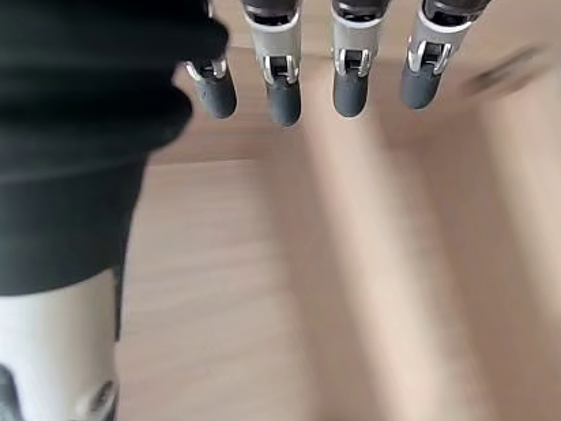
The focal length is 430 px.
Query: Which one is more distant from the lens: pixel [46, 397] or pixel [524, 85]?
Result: pixel [524, 85]
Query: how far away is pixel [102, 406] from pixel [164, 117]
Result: about 6.4 centimeters
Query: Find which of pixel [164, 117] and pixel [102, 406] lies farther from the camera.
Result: pixel [102, 406]
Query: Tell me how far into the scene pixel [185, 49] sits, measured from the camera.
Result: about 6.1 centimeters
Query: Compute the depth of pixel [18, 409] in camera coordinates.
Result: about 7.3 centimeters
